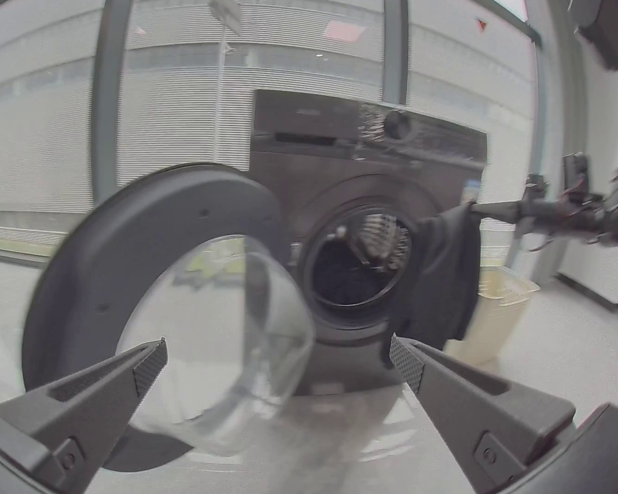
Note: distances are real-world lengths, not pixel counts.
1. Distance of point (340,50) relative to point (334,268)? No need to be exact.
1064 millimeters.
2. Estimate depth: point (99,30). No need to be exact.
556 millimeters.
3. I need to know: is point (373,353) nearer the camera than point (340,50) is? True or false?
True.
